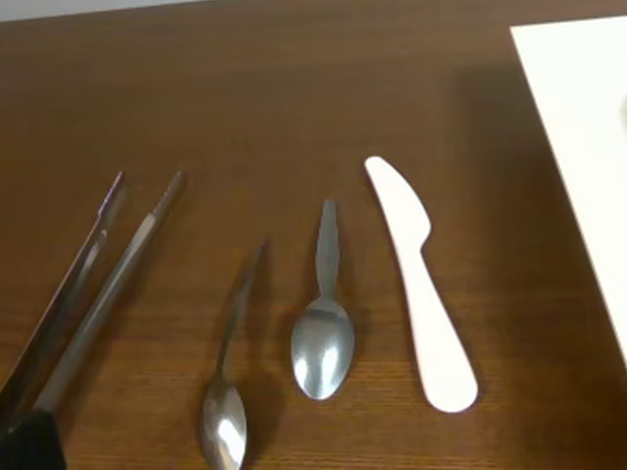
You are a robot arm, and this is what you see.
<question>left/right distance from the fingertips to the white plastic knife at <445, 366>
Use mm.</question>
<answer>Looks like 41mm right.</answer>
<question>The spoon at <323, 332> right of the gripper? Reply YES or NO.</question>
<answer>NO</answer>
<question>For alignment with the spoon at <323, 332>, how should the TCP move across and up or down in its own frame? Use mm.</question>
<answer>It's 13mm left and 90mm down in the gripper's frame.</answer>
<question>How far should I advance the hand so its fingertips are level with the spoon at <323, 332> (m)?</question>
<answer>About 0.152m, forward only.</answer>
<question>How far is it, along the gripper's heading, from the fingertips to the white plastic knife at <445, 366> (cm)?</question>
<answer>14.0cm in the pointing direction.</answer>
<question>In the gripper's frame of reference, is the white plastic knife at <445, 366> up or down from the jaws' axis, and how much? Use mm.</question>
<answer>The gripper should go 99mm down.</answer>
